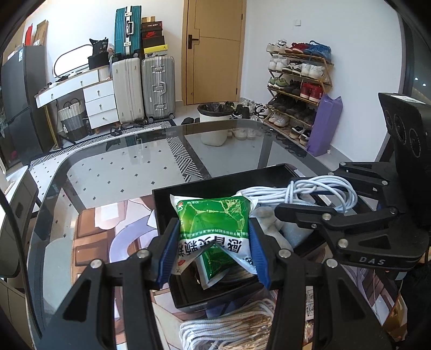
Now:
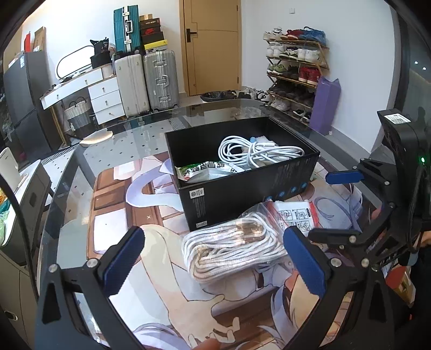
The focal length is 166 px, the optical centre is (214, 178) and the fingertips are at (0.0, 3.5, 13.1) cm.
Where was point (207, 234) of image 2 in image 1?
[208, 328]
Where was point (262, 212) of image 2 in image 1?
[270, 298]
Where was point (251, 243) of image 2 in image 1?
[258, 335]
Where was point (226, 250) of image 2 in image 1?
[230, 342]
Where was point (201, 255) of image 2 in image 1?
[202, 348]
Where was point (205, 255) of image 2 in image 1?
[206, 348]
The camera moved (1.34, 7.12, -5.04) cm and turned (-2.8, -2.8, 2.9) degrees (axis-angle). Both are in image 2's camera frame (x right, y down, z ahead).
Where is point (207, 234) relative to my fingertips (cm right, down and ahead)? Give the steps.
In image 1: (208, 328)
Lens distortion: too large to triangulate
Estimated depth ≈ 15.9 cm
Right of the camera ≈ -0.7 cm
Down from the camera ≈ 5.6 cm
From the fingertips = (right, down, depth) - fingertips = (-0.7, 5.6, 15.9) - (0.0, 3.5, 13.1) = (-0.7, 2.1, 2.8) cm
Would closing now pinch that exact spot? no
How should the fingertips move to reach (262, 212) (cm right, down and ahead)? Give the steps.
In image 1: (270, 298)
Lens distortion: too large to triangulate
Estimated depth ≈ 17.5 cm
Right of the camera ≈ 5.3 cm
Down from the camera ≈ 3.6 cm
From the fingertips = (right, down, depth) - fingertips = (5.3, 3.6, 17.5) - (0.0, 3.5, 13.1) = (5.3, 0.1, 4.4) cm
Would closing now pinch that exact spot? no
